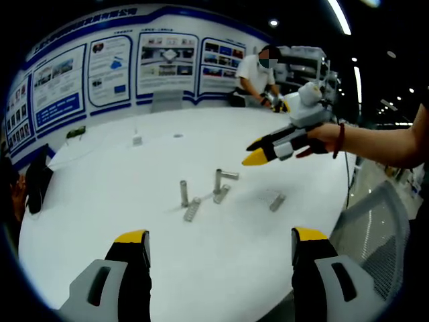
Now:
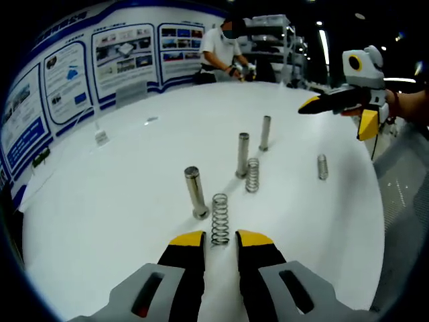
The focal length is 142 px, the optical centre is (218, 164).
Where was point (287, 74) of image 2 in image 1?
hidden
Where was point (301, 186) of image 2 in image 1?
[252, 209]
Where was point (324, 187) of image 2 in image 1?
[269, 215]
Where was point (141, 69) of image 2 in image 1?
[180, 77]
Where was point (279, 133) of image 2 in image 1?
[263, 170]
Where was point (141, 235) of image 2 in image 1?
[152, 207]
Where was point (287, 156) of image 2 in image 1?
[256, 189]
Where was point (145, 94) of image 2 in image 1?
[180, 101]
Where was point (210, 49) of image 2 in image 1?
[245, 76]
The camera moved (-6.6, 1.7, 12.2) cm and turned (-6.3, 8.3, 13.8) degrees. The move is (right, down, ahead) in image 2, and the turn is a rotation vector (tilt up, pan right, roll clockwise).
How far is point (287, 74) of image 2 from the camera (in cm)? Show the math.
Match in image 1: hidden, so can't triangulate
Estimated depth ≈ 173.5 cm
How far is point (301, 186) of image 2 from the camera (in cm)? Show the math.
Match in image 1: (252, 209)
Lens distortion: too large to triangulate
Estimated depth ≈ 16.2 cm
